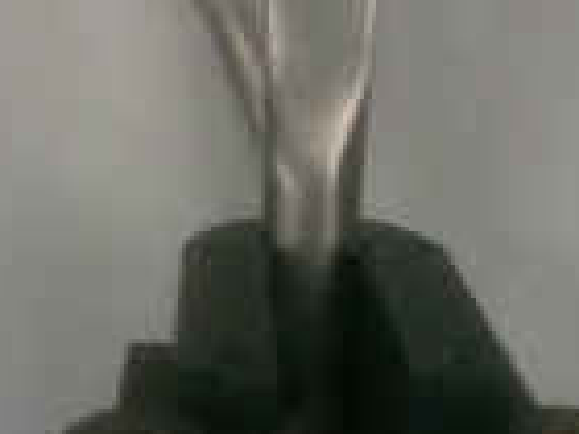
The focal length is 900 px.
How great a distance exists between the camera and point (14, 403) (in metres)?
0.133

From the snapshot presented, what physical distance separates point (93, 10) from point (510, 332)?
7.9 centimetres

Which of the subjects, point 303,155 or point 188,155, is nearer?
point 303,155

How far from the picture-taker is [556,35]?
137 mm

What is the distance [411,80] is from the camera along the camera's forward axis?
136 millimetres

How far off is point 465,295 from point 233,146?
61 mm

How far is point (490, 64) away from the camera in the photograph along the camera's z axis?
0.449 ft

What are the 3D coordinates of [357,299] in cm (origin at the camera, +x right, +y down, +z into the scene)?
(0.6, 0.8, 8.7)

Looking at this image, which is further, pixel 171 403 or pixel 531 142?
pixel 531 142

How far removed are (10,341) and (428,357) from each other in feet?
0.266

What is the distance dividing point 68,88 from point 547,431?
0.303 ft

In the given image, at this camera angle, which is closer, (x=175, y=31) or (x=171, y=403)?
(x=171, y=403)

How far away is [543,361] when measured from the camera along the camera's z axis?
13.4 cm

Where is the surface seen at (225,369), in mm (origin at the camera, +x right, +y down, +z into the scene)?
(-5, 12, 71)

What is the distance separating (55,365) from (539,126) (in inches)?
3.17

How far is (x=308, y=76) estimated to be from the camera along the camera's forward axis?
0.083 metres

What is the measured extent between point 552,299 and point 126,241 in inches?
2.50

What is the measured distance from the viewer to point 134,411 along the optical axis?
70mm

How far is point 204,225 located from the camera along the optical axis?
0.135m

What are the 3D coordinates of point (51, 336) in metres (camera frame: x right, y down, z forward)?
(-0.036, 0.018, 0.133)

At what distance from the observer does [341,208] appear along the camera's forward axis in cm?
8.6
